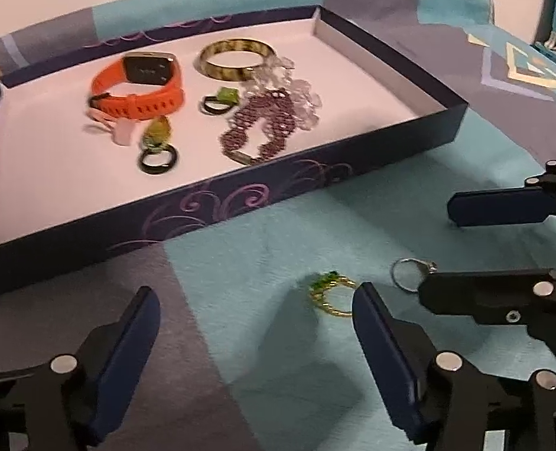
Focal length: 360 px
Q1. Along the optical axis, what's the offset from the spot at (x=370, y=253) to the spot at (x=94, y=157) (centimeters)? Reply in plain English.
A1. Roughly 2.5 centimetres farther from the camera.

Q2. Going by depth from the camera, is the spot at (x=81, y=42) the nearer one relative to the spot at (x=413, y=315)?
A2. No.

Q3. What is the distance between the camera and the spot at (x=351, y=94) (centimeters)? Reply in plain English.
A3. Looks like 25.0 centimetres.

Q4. By how much does the camera's distance to the spot at (x=270, y=53) exceed its distance to the spot at (x=346, y=307) (centimeters)? Reply in plain English.
A4. By about 12.3 centimetres.

